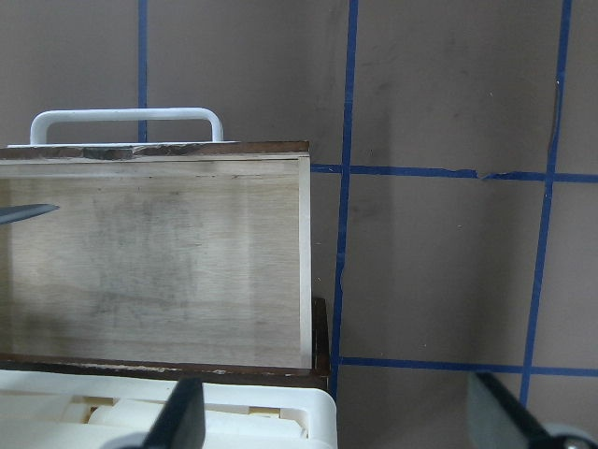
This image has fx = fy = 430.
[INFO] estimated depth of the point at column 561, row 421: 53.7 centimeters.
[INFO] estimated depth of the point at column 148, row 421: 28.3 centimeters.
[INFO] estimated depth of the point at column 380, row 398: 54.2 centimeters.
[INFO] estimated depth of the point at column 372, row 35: 48.6 centimeters.
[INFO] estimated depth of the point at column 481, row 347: 52.9 centimeters.
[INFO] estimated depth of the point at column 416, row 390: 53.9 centimeters.
